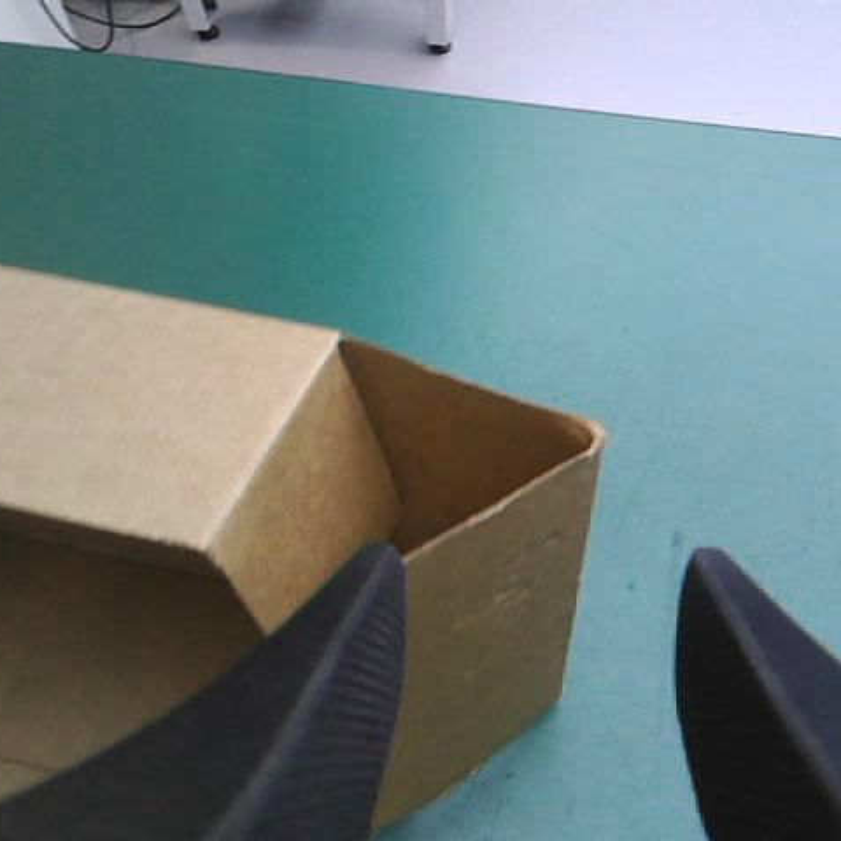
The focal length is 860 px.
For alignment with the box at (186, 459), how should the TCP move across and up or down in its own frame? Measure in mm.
109 millimeters left; 46 millimeters down.
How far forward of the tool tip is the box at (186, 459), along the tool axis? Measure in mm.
About 141 millimeters.
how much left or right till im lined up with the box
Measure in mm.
109 millimeters left.
